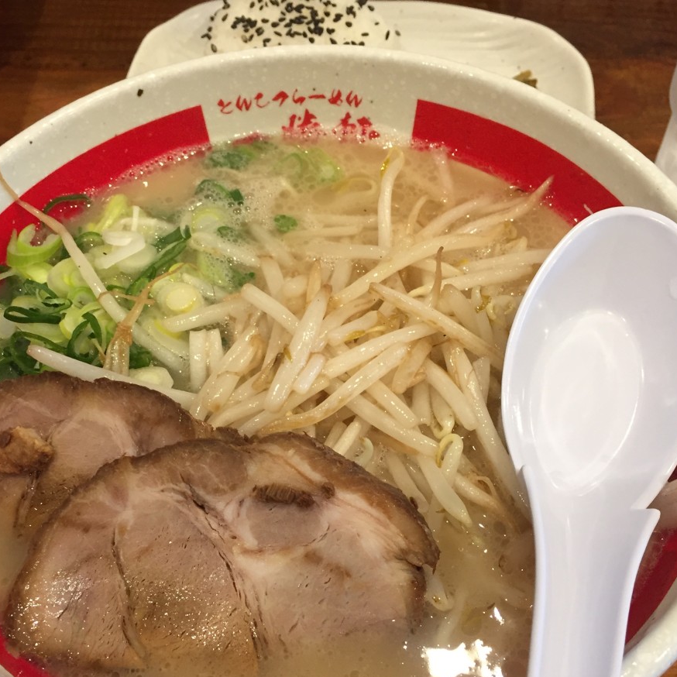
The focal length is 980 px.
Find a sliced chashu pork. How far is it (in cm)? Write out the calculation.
Location: (221, 558)
Edges: (15, 586), (424, 529)
Size in pixels = √((424 - 15)² + (586 - 529)²) = 413 px
Real size ≈ 9.5 cm
Distance from the camera = focal length · real size / size in pixels = 980 · 9.5 / 413 = 22.5 cm
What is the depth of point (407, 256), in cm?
27.7
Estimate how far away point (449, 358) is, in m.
0.265
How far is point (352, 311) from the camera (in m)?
0.271
